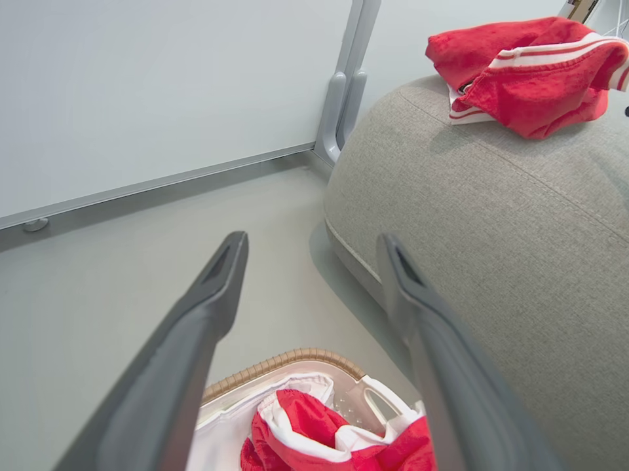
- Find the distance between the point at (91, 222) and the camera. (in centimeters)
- 56.3 cm from the camera.
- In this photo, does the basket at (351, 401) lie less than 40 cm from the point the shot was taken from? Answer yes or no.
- Yes.
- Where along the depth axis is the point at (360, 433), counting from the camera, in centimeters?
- 27.6 cm, roughly.
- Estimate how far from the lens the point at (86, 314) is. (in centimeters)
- About 44.7 cm from the camera.
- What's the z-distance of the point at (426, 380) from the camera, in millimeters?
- Estimated at 76 mm.
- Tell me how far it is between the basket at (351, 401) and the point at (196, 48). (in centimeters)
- 52.9 cm or so.
